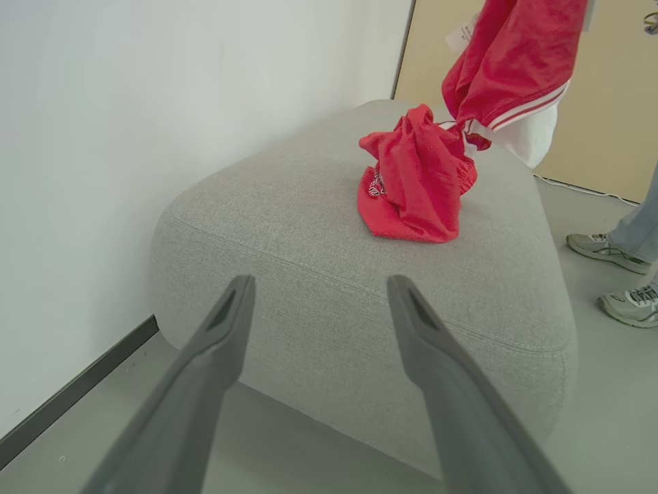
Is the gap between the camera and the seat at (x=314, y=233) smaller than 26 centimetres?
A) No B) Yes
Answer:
A) No
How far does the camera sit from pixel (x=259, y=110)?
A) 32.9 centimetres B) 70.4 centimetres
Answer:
B) 70.4 centimetres
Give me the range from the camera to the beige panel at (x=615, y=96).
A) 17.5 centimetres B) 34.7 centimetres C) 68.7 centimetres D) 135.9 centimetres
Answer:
D) 135.9 centimetres
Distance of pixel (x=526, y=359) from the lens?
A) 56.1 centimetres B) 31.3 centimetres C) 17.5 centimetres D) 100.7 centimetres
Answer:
B) 31.3 centimetres
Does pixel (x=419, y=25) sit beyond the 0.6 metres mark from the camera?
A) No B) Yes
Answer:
B) Yes
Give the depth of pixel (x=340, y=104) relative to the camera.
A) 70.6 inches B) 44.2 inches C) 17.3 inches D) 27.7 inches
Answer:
B) 44.2 inches
